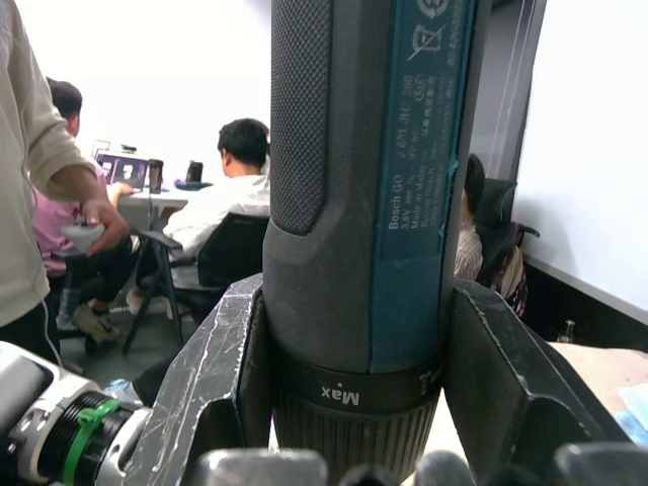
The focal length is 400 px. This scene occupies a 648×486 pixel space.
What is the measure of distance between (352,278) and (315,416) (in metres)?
0.032

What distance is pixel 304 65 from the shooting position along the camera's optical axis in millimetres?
61

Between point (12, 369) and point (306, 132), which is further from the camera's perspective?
point (12, 369)

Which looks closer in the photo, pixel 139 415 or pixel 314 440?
pixel 314 440

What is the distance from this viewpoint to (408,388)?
0.076 metres

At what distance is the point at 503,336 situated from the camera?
0.215 ft

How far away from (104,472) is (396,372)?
0.760 feet

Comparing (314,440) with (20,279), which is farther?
(20,279)

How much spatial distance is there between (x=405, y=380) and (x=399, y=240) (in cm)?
2.8

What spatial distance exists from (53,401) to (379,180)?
277 millimetres

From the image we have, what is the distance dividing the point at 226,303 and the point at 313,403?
2.6 centimetres

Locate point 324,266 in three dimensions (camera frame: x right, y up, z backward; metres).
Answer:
(0.000, -0.004, -0.066)

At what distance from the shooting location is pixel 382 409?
0.247ft

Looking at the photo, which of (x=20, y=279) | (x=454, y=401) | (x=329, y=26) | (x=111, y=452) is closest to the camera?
(x=329, y=26)

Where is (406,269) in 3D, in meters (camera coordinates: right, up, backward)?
(0.013, -0.005, -0.066)

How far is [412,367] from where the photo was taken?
0.074 metres

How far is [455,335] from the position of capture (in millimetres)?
78

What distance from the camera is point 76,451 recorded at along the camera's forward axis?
229mm

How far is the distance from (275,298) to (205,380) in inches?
0.78

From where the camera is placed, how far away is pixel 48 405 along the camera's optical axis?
0.241 metres

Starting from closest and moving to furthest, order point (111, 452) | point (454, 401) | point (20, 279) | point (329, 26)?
1. point (329, 26)
2. point (454, 401)
3. point (111, 452)
4. point (20, 279)

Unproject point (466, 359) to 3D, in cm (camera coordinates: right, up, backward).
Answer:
(2.6, -2.3, -7.4)

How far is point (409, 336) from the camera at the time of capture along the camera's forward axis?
7.2cm
